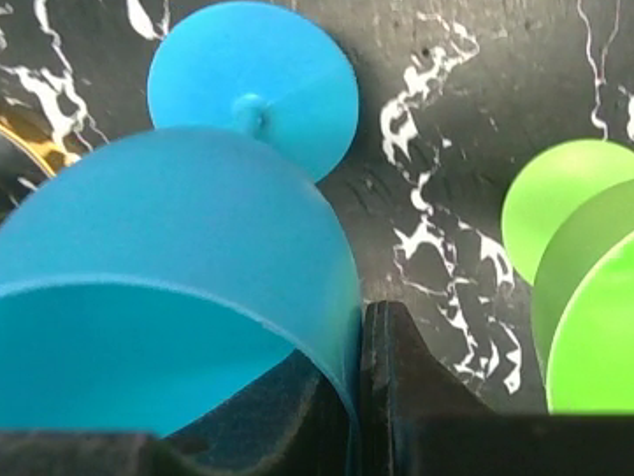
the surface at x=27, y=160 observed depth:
0.319m
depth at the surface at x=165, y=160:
0.126m
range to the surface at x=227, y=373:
0.162m
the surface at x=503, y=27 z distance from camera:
0.288m
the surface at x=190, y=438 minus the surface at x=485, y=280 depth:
-0.233m
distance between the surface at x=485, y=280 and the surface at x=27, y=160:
0.211m
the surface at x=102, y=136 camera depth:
0.331m
